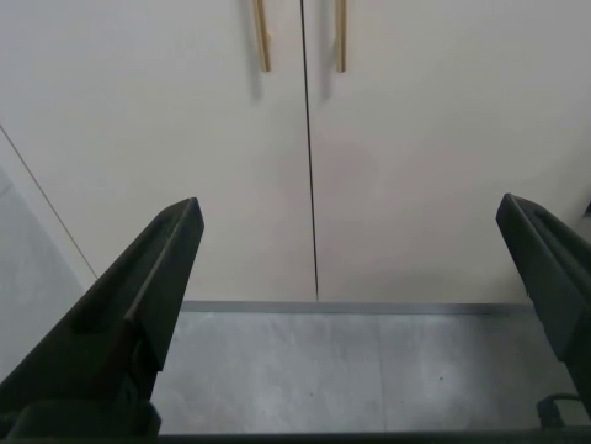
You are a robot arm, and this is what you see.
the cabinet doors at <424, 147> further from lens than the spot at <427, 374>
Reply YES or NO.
NO.
